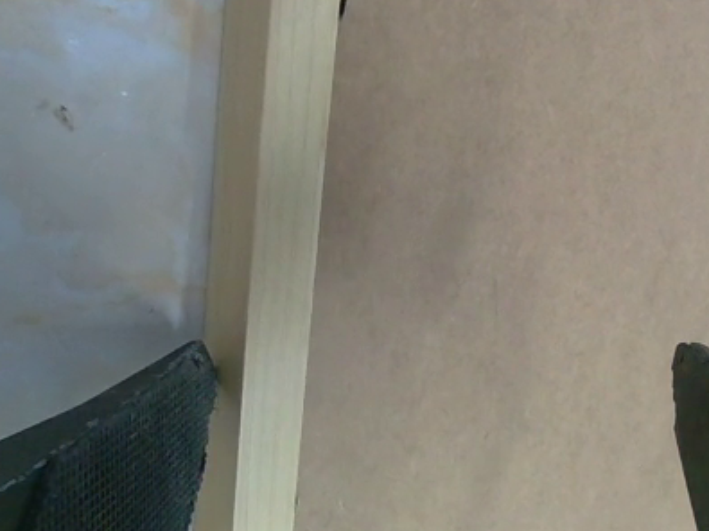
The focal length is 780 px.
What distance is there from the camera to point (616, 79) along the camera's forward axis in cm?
21.8

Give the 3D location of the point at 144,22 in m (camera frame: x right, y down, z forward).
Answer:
(-0.036, -0.042, 0.139)

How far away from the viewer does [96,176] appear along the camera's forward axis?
5.49 inches

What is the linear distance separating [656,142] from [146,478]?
190 millimetres

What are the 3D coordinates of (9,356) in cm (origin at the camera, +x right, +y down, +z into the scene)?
(-5.7, 1.5, 13.7)

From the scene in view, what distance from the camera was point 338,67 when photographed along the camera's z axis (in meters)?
0.15

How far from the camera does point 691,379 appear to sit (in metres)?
0.13

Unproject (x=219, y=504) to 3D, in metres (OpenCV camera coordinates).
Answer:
(-0.026, 0.048, 0.159)

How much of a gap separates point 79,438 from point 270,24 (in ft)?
0.25

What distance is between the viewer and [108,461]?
105mm

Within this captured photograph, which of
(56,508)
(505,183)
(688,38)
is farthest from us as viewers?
(688,38)

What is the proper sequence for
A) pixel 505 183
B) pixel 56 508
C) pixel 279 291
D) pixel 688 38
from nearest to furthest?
pixel 56 508 → pixel 279 291 → pixel 505 183 → pixel 688 38

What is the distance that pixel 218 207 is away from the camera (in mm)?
152

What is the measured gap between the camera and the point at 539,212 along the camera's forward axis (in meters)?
0.21

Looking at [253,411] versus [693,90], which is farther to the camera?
[693,90]

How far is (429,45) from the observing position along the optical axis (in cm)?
16.8

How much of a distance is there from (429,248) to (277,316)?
4.6 cm

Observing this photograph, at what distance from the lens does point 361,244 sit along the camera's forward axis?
16.9 cm

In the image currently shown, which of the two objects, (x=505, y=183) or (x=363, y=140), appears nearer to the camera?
(x=363, y=140)

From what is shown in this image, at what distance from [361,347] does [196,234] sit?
4.6 centimetres

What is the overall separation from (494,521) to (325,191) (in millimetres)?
120

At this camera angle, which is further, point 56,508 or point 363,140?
point 363,140
